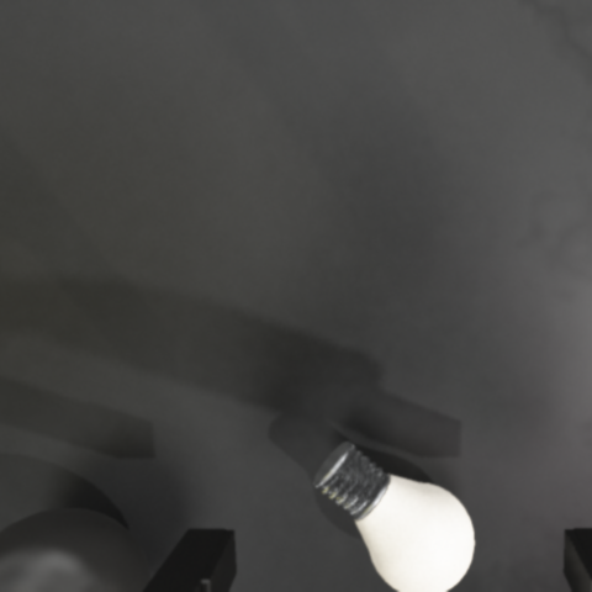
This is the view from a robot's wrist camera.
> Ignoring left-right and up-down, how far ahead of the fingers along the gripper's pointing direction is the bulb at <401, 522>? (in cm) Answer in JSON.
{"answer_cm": 1.3}
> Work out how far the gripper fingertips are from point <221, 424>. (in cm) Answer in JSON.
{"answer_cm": 6.1}
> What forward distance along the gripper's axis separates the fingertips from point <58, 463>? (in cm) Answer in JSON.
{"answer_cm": 3.5}
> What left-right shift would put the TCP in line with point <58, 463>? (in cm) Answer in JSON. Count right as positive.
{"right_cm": -9.4}
